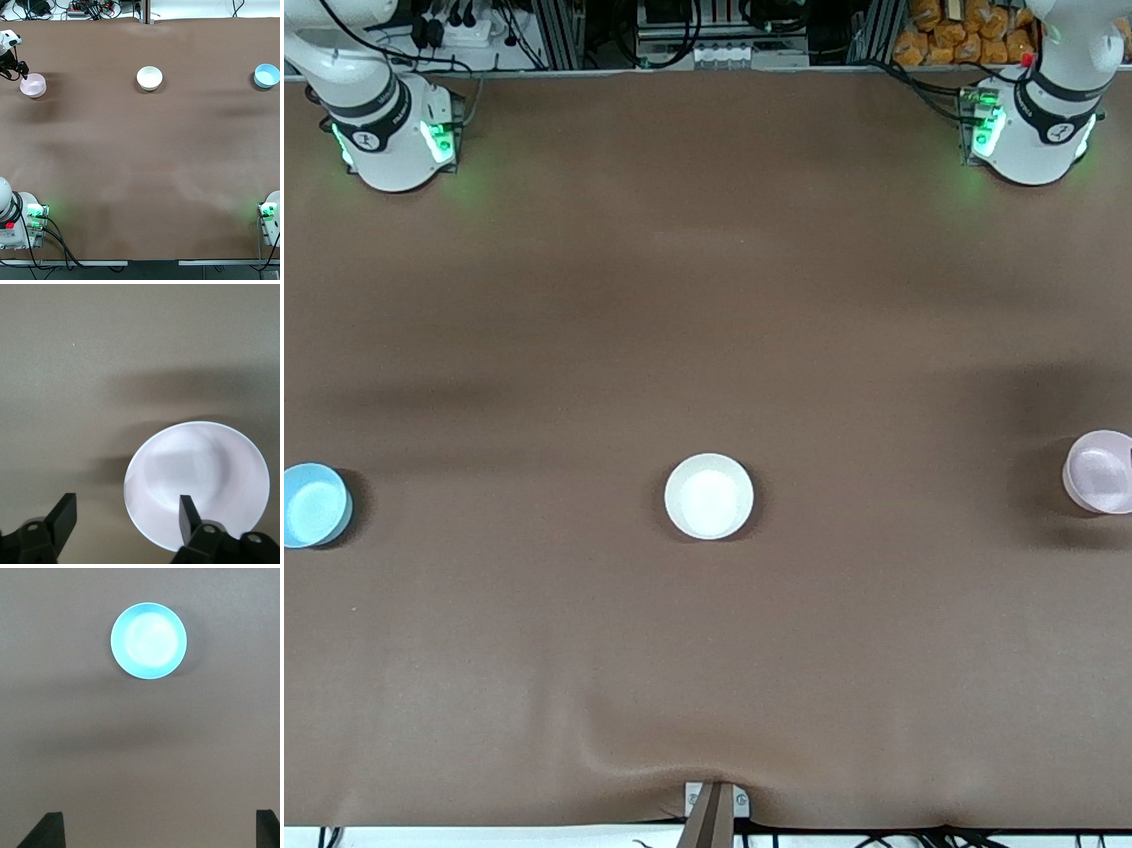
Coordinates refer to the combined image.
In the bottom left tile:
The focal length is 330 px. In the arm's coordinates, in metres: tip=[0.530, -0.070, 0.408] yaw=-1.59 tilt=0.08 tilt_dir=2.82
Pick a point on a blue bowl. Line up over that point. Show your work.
Blue bowl: at (148, 640)
Spot straight below the gripper: (179, 686)
Error right in the image ≈ -0.053 m
Error up in the image ≈ 0.080 m
Image right, in the arm's axes = (cos(yaw), sin(yaw)) = (cos(-1.59), sin(-1.59)) = (-0.019, -1.000)
Image up, in the arm's axes = (-sin(yaw), cos(yaw)) = (1.000, -0.019)
Move = error right × image right + error up × image up = -0.053 × (-0.019, -1.000) + 0.080 × (1.000, -0.019) = (0.081, 0.051) m
Goal = tip + move = (0.530, -0.070) + (0.081, 0.051) = (0.611, -0.019) m
Distance to move = √(0.081² + 0.051²) = 0.096 m
Lined up before the move (within 0.02 m)? 0.096 ≥ 0.02, so no
